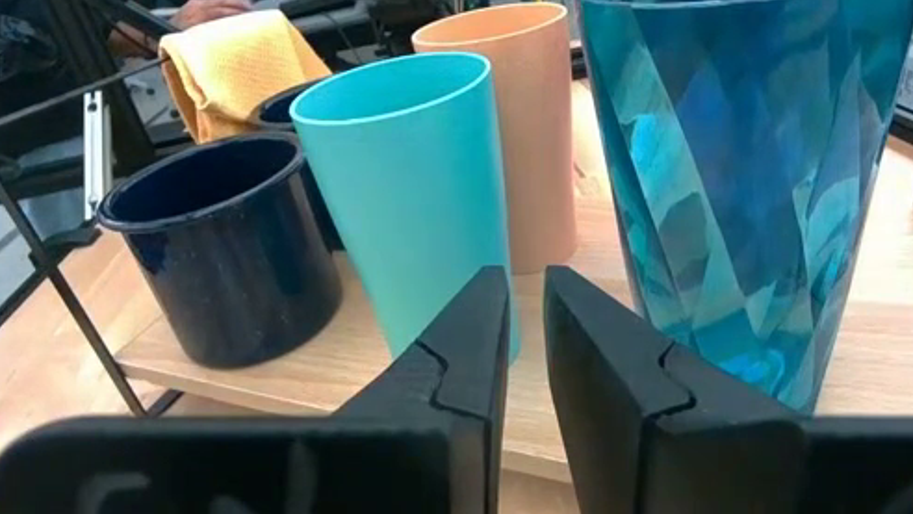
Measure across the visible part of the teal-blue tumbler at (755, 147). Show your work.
Physical size ≈ 7.9 cm
Opposite edges: (596, 108), (876, 177)
Apparent size = √((876 − 596)² + (177 − 108)²) = 288 px
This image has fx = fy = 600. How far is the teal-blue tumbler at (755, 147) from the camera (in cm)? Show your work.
Depth = focal length × physical size / apparent size = 600 × 7.9 / 288 = 16.5 cm
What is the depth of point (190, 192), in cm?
33.6
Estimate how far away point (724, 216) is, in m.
0.17
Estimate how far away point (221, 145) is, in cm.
34.2
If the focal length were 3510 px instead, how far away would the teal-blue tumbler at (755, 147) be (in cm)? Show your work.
Depth = focal length × physical size / apparent size = 3510 × 7.9 / 288 = 96.3 cm
